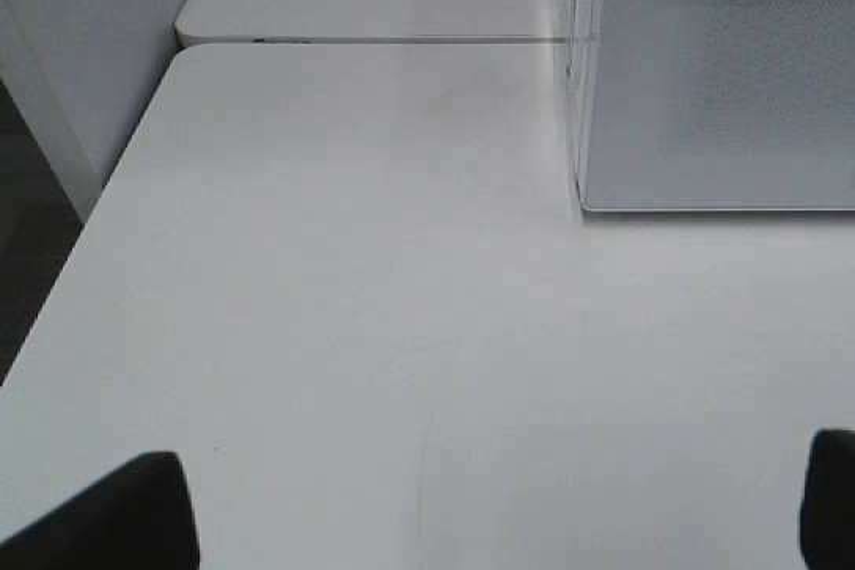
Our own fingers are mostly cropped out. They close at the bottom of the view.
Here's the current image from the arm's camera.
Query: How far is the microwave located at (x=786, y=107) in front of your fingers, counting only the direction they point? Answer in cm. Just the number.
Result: 37.8
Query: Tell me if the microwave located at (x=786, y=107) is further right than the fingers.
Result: yes
